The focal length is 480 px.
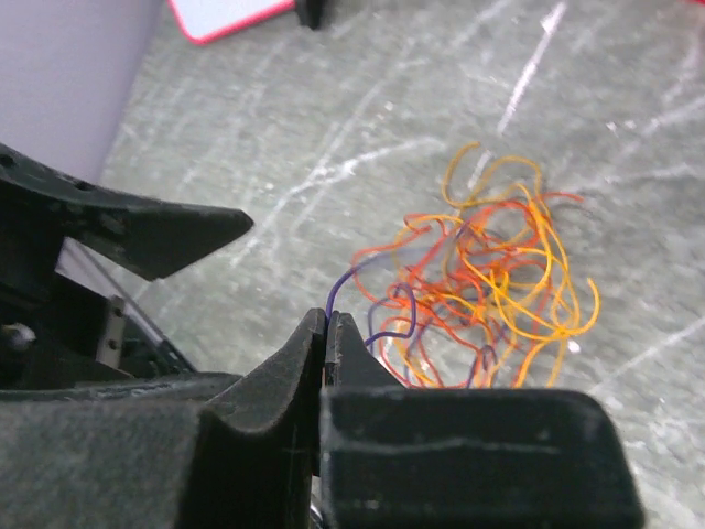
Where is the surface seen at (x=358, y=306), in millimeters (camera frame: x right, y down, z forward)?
(5, 36, 405)

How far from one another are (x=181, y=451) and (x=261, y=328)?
1.450 ft

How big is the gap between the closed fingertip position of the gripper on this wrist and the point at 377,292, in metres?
0.25

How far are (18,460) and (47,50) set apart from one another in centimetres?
69.1

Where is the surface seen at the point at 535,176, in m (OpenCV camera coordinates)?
(0.128, -0.061, 0.333)

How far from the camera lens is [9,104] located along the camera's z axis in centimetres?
56.3

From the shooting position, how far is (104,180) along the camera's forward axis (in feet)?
2.15

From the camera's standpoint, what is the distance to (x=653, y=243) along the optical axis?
0.953 ft

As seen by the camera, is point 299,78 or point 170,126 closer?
point 299,78

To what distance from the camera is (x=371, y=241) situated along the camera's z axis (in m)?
0.40

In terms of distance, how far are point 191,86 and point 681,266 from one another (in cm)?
52.4

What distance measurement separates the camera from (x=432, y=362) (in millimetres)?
363

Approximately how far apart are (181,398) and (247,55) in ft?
1.45

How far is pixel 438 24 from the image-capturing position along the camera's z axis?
38.7cm

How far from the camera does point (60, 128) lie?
2.014ft

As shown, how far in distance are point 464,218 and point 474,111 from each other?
8.2 centimetres

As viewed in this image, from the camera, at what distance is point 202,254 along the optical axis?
0.839ft

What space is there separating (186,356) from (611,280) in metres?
0.42

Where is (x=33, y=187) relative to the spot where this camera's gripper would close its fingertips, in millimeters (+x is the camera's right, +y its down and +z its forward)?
(-137, -52, 63)

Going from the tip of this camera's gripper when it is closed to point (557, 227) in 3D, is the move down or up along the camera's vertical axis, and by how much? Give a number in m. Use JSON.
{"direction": "up", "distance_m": 0.043}

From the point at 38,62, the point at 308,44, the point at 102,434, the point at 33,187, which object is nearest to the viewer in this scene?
the point at 102,434

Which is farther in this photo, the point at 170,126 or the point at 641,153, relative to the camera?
the point at 170,126

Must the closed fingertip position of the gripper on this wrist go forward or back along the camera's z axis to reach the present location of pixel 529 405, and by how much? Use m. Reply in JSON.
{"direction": "back", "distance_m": 0.115}

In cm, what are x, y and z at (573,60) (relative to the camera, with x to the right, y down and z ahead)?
(15.2, -14.0, 32.6)

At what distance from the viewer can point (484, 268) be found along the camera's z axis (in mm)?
347

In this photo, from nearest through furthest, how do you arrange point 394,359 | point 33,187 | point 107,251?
point 33,187 → point 107,251 → point 394,359

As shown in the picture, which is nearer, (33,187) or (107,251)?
(33,187)
